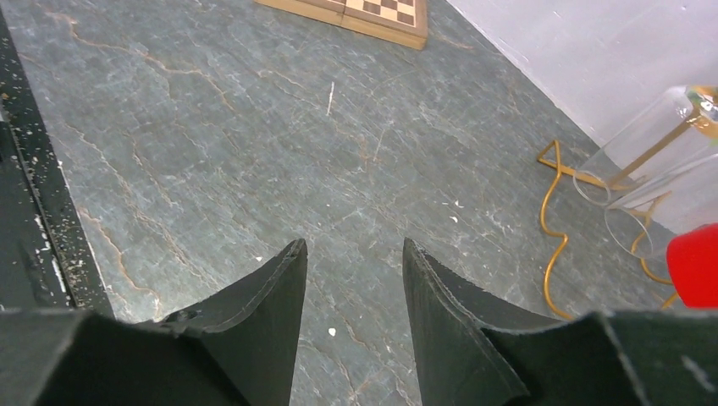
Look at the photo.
1. quick check: the spot at pixel (345, 268) or the spot at pixel (711, 233) closer to cam?
The spot at pixel (711, 233)
2. Tell me the distance between the camera and the spot at pixel (91, 307).
295 mm
3. What's the camera's distance to the spot at pixel (173, 61)?
460 mm
4. Depth reading at the spot at pixel (332, 74)?
526 mm
